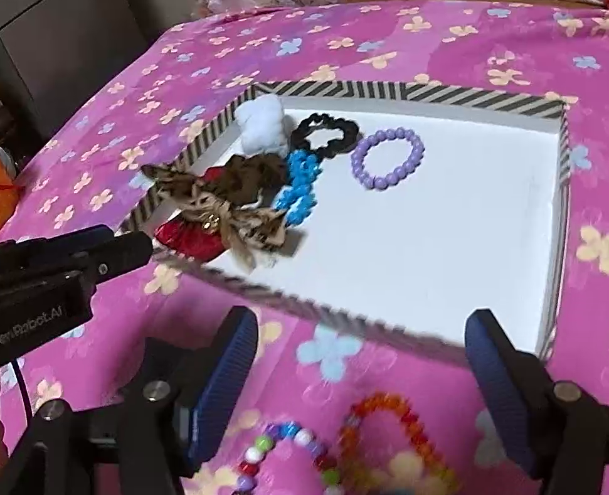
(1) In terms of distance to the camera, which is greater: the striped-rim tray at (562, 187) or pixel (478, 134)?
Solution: pixel (478, 134)
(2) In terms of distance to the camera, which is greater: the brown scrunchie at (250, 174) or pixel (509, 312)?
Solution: brown scrunchie at (250, 174)
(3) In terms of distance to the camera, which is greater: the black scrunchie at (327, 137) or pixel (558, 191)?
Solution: black scrunchie at (327, 137)
